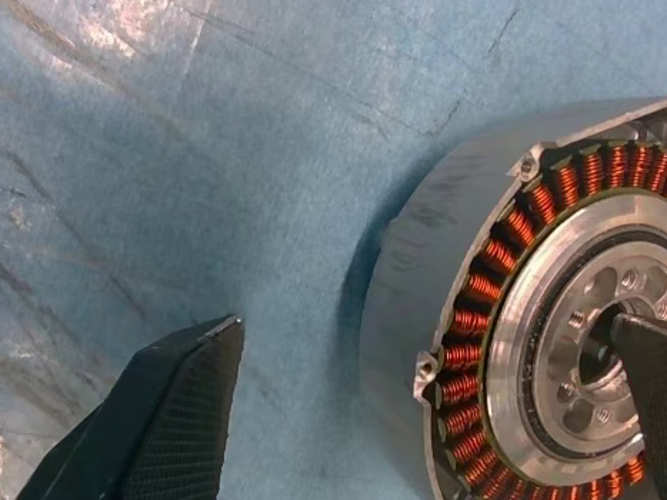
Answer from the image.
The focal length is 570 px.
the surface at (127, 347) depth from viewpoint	0.10 m
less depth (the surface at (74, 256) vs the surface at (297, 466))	The surface at (74, 256)
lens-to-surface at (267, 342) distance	0.12 m
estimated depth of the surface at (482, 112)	0.13 m
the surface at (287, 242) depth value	0.11 m
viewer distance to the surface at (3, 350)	0.10 m
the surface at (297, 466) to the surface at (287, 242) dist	0.05 m
